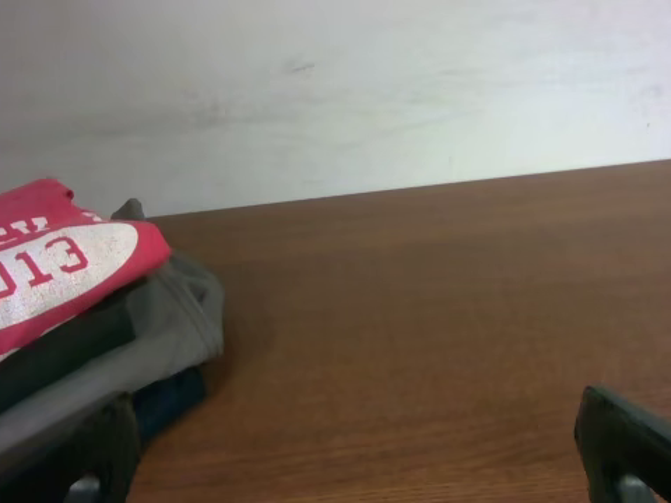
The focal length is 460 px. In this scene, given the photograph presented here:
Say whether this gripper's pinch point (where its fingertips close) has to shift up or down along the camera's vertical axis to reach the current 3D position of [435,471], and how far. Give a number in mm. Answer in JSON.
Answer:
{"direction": "down", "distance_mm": 94}

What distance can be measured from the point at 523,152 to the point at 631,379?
37.2 centimetres

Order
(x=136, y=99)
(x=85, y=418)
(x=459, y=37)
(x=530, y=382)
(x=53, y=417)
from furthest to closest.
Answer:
(x=136, y=99)
(x=459, y=37)
(x=530, y=382)
(x=53, y=417)
(x=85, y=418)

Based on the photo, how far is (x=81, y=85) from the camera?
22.15 inches

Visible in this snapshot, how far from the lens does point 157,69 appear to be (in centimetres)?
55.0

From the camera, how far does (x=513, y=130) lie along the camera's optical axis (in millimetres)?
577

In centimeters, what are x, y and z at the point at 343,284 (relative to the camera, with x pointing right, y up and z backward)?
(0.8, -3.2, -43.9)

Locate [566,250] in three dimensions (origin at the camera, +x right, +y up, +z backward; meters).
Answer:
(0.231, 0.001, -0.439)

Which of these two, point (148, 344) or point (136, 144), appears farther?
point (136, 144)

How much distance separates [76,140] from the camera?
1.949ft

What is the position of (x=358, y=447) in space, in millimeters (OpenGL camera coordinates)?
(15, -122, -281)

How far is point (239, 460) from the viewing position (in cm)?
28.5

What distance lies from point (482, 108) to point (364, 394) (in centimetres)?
41.0

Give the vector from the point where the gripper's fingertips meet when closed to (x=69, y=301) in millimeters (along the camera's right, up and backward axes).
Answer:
(-165, 4, -187)

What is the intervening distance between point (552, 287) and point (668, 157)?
0.37 meters

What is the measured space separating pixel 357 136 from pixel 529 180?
0.24 m

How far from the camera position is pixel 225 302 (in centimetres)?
43.9

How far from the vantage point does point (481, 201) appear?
55.5 centimetres

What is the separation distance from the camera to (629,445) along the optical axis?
0.07m

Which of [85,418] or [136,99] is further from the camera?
[136,99]

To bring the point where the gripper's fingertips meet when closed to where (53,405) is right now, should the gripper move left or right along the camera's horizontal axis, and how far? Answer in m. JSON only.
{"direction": "left", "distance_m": 0.171}

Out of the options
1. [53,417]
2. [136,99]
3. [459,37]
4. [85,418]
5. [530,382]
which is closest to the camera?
[85,418]

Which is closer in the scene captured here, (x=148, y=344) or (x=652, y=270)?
(x=148, y=344)

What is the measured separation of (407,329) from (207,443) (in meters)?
0.17

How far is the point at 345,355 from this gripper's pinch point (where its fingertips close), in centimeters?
26.3

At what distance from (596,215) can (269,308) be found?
0.37 m

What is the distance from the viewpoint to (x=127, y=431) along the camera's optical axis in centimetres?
9.4
